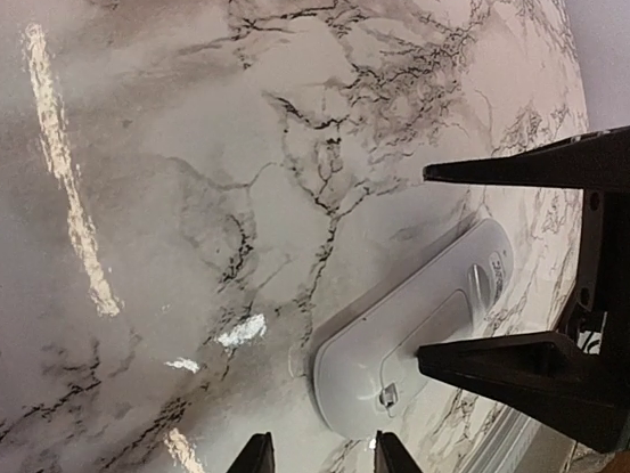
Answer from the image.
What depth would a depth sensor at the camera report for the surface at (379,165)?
Roughly 14.9 centimetres.
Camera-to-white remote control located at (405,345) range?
Roughly 13.2 centimetres.
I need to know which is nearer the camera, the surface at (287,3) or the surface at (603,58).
The surface at (287,3).
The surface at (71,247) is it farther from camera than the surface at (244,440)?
No.
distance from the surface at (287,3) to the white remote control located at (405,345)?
Roughly 12.7 centimetres.
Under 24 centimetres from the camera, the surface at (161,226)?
Yes.
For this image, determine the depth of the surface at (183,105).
Roughly 9.7 centimetres.
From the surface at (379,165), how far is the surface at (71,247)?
Roughly 11.3 centimetres.
